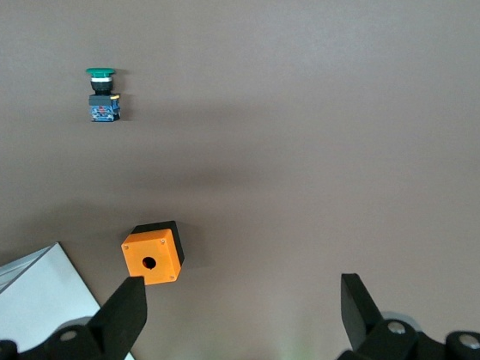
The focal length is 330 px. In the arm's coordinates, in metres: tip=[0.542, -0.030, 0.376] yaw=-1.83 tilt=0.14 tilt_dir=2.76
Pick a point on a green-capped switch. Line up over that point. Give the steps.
Green-capped switch: pixel (101, 94)
Going straight down, the gripper lands at: (260, 137)
Offset right in the picture ~ -0.233 m
Offset up in the picture ~ 0.073 m
Picture right, in the arm's axes = (cos(yaw), sin(yaw)) = (cos(-1.83), sin(-1.83)) = (-0.256, -0.967)
Picture up, in the arm's axes = (-sin(yaw), cos(yaw)) = (0.967, -0.256)
Move = offset right * picture right + offset up * picture up = -0.233 * (-0.256, -0.967) + 0.073 * (0.967, -0.256) = (0.130, 0.207) m
Target = tip + move = (0.542, -0.030) + (0.130, 0.207) = (0.672, 0.177) m
Distance to move = sqrt(0.130**2 + 0.207**2) = 0.244 m
Lined up to begin with (within 0.02 m)? 0.244 >= 0.02, so no
